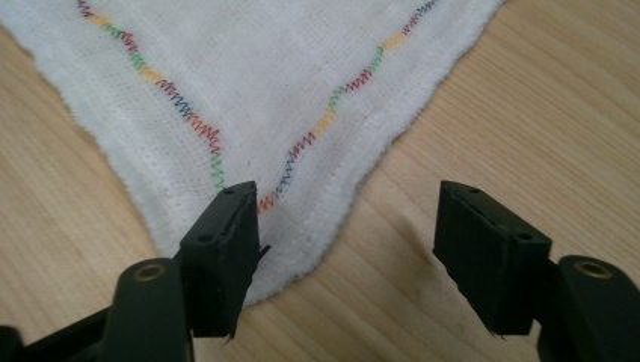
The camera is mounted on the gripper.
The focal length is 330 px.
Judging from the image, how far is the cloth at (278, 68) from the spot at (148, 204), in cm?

7.3 cm.

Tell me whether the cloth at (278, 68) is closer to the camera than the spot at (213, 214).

No.

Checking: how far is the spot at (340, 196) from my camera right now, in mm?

118 mm.

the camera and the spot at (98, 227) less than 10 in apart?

Yes.

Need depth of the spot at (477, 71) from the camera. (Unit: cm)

14.2 cm.

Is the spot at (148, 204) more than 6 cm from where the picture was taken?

Yes.

